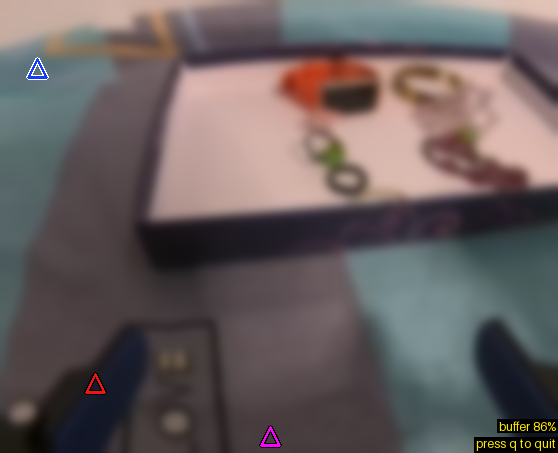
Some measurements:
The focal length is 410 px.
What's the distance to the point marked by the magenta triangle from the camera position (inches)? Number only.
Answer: 5.3
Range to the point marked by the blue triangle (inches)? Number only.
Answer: 13.4
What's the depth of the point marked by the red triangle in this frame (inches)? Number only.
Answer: 3.2
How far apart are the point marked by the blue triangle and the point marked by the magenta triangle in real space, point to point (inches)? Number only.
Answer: 15.7
